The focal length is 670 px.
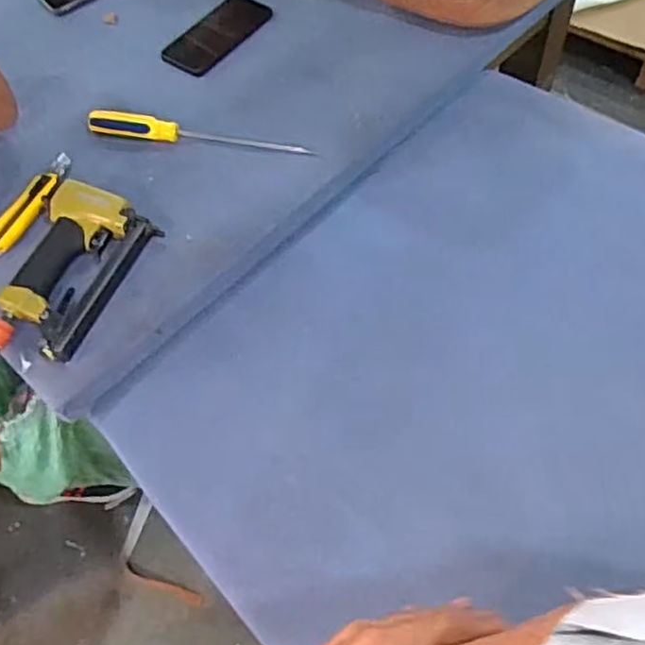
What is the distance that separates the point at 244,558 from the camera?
63.7 cm

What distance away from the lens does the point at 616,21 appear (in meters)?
2.038

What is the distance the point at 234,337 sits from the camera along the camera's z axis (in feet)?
2.373

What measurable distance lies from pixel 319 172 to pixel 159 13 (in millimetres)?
405

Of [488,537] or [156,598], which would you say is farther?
[156,598]

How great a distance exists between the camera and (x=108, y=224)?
73.7cm

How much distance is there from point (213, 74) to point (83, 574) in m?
1.044

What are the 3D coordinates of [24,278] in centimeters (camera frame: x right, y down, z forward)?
(-31.8, -4.8, 71.6)

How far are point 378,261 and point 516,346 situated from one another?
0.175 meters

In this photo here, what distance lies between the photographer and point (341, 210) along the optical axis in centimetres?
78.2

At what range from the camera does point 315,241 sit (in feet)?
2.518

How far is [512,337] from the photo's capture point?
2.221ft

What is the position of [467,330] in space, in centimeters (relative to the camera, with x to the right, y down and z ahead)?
(15.0, 0.8, 68.7)

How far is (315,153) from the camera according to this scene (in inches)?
32.76

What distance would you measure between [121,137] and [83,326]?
11.12 inches

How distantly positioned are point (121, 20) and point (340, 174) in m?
0.444

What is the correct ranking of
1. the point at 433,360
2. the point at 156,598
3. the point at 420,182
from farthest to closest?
the point at 156,598 → the point at 420,182 → the point at 433,360

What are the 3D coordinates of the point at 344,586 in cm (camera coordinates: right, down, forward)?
(2.0, 24.5, 62.4)

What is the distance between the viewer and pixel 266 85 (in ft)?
2.920

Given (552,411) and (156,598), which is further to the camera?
(156,598)

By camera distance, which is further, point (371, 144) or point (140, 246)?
point (371, 144)

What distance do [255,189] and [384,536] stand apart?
1.390 ft

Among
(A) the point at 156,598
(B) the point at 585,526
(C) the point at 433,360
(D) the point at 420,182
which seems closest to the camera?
(B) the point at 585,526
